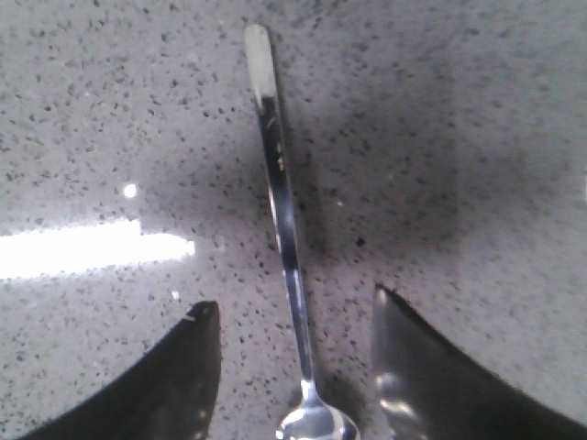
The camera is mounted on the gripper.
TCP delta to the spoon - Right: 7 millimetres, down: 80 millimetres and forward: 50 millimetres
